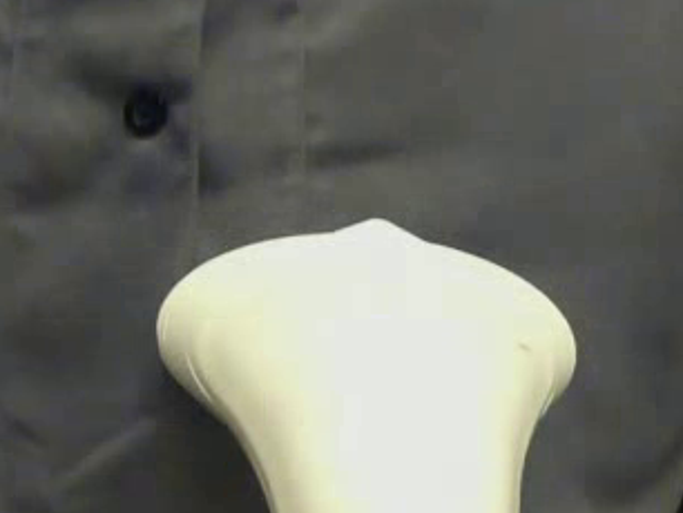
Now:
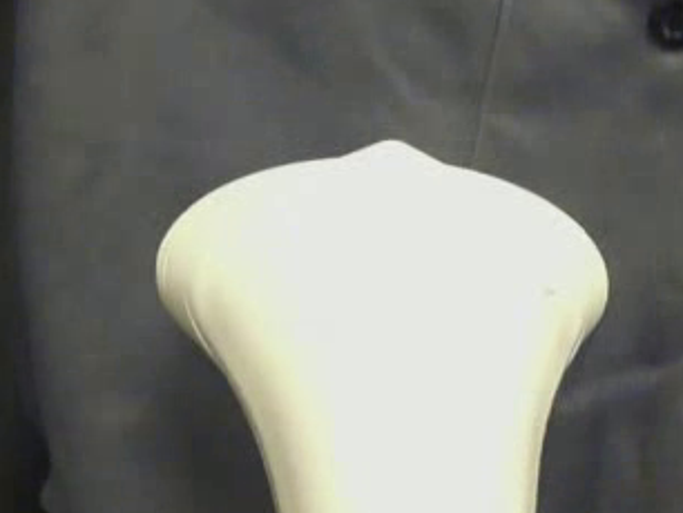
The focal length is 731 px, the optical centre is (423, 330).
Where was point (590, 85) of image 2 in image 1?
[79, 180]
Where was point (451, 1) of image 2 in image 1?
out of view
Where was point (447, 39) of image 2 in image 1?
out of view
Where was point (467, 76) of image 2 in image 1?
out of view
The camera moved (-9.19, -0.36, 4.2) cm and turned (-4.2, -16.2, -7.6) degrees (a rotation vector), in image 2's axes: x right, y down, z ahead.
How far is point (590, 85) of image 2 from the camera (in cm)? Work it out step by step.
Match in image 1: (79, 180)
Lens distortion: too large to triangulate
Depth ≈ 20.5 cm
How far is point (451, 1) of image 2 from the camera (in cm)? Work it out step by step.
Match in image 1: out of view, so can't triangulate
Depth ≈ 20.1 cm
